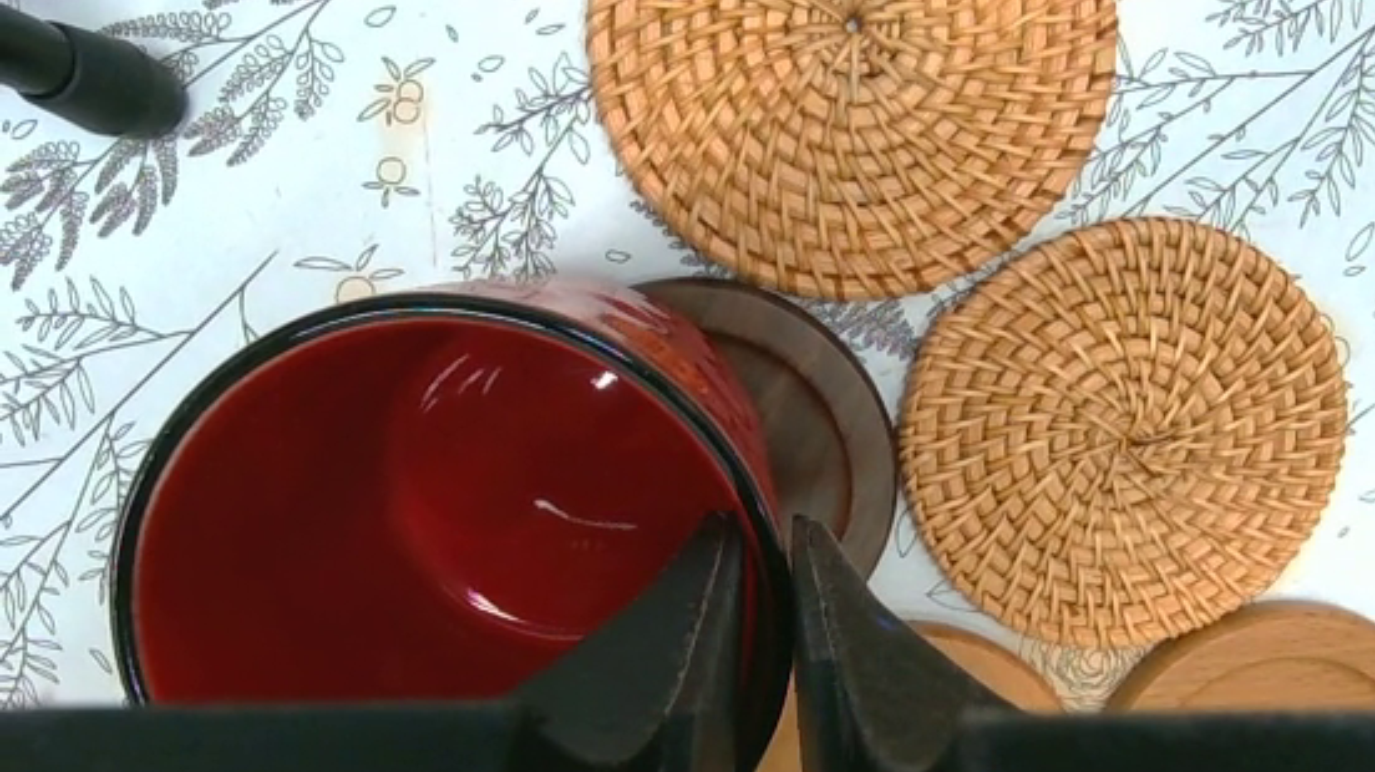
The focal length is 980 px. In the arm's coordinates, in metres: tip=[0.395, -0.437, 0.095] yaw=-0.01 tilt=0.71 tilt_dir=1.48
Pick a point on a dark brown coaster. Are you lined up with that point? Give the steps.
Dark brown coaster: at (823, 412)
Where the gripper would land if lowered straight down: (768, 537)
Error right in the image ≈ 0.015 m
Error up in the image ≈ 0.008 m
Image right, in the arm's axes = (cos(yaw), sin(yaw)) = (cos(-0.01), sin(-0.01)) = (1.000, -0.010)
Image up, in the arm's axes = (-sin(yaw), cos(yaw)) = (0.010, 1.000)
Move = error right × image right + error up × image up = 0.015 × (1.000, -0.010) + 0.008 × (0.010, 1.000) = (0.015, 0.008) m
Target = tip + move = (0.395, -0.437) + (0.015, 0.008) = (0.410, -0.429) m
Length of the move = √(0.015² + 0.008²) = 0.017 m
Lined up (within 0.02 m)? 0.017 < 0.02, so yes
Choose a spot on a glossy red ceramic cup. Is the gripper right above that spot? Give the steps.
Glossy red ceramic cup: at (424, 486)
Where the gripper would land if lowered straight down: (768, 537)
Error right in the image ≈ -0.061 m
Error up in the image ≈ 0.000 m
Image right, in the arm's axes = (cos(yaw), sin(yaw)) = (cos(-0.01), sin(-0.01)) = (1.000, -0.010)
Image up, in the arm's axes = (-sin(yaw), cos(yaw)) = (0.010, 1.000)
Move = error right × image right + error up × image up = -0.061 × (1.000, -0.010) + 0.000 × (0.010, 1.000) = (-0.061, 0.001) m
Target = tip + move = (0.395, -0.437) + (-0.061, 0.001) = (0.334, -0.436) m
Length of the move = √((-0.061)² + 0.001²) = 0.061 m
Lined up (within 0.02 m)? 0.061 ≥ 0.02, so no
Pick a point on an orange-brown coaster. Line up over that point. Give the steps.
Orange-brown coaster: at (1281, 653)
Where the gripper would land if lowered straight down: (768, 537)
Error right in the image ≈ 0.122 m
Error up in the image ≈ -0.049 m
Image right, in the arm's axes = (cos(yaw), sin(yaw)) = (cos(-0.01), sin(-0.01)) = (1.000, -0.010)
Image up, in the arm's axes = (-sin(yaw), cos(yaw)) = (0.010, 1.000)
Move = error right × image right + error up × image up = 0.122 × (1.000, -0.010) + (-0.049) × (0.010, 1.000) = (0.122, -0.050) m
Target = tip + move = (0.395, -0.437) + (0.122, -0.050) = (0.517, -0.487) m
Length of the move = √(0.122² + (-0.050)²) = 0.132 m
Already lined up (within 0.02 m)? 0.132 ≥ 0.02, so no
